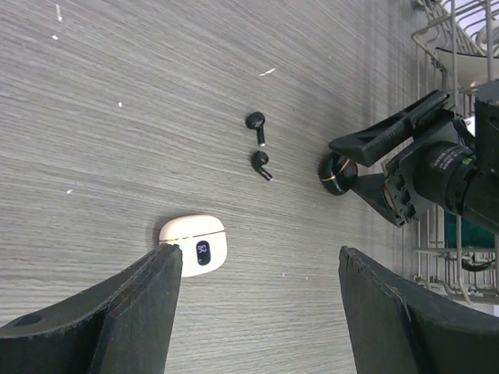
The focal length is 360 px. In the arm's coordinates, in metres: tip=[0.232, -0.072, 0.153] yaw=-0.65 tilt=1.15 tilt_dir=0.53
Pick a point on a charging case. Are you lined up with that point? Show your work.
Charging case: at (199, 235)
Spot straight below the gripper: (129, 250)
Offset right in the picture ≈ 0.042 m
Offset up in the picture ≈ 0.011 m
Picture right, in the arm's axes = (cos(yaw), sin(yaw)) = (cos(-0.65), sin(-0.65)) = (0.796, -0.605)
Picture up, in the arm's axes = (-sin(yaw), cos(yaw)) = (0.605, 0.796)
Move = offset right × picture right + offset up × picture up = 0.042 × (0.796, -0.605) + 0.011 × (0.605, 0.796) = (0.040, -0.017) m
Goal = tip + move = (0.232, -0.072) + (0.040, -0.017) = (0.272, -0.089) m
Length of the move = √(0.040² + (-0.017)²) = 0.043 m
Lined up (within 0.02 m)? 0.043 ≥ 0.02, so no
